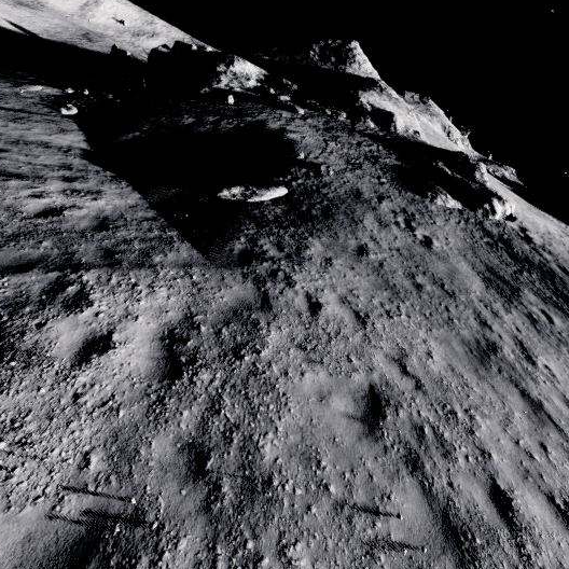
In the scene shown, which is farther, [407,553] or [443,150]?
[443,150]

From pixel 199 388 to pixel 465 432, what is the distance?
169 inches

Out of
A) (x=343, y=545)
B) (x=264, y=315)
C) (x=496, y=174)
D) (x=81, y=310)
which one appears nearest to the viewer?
(x=343, y=545)

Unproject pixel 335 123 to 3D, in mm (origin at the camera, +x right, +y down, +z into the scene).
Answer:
(3934, -12425, 25822)

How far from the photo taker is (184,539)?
133 inches

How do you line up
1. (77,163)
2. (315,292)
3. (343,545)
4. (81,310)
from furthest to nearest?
(77,163)
(315,292)
(81,310)
(343,545)

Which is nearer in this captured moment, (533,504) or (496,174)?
(533,504)

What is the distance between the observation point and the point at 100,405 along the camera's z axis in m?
4.08

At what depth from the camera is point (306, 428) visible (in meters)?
4.74

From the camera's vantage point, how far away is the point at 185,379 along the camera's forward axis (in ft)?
15.6

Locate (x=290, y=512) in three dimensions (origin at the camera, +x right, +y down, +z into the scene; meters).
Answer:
(0.06, 2.43, 3.86)

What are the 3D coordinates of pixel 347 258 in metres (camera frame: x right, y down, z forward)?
(1.81, -0.79, 9.94)

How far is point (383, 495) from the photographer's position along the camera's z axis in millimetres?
4345

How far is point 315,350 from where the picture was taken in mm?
6068

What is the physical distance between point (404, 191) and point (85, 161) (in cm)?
1469

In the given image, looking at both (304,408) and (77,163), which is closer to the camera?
(304,408)

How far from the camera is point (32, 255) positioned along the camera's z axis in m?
5.50

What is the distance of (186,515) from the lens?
11.6 feet

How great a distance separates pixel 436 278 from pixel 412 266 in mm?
808

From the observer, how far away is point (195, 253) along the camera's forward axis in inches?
292

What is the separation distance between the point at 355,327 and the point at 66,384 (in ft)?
16.6

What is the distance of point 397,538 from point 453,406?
285 cm

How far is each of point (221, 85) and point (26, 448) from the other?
2842 cm
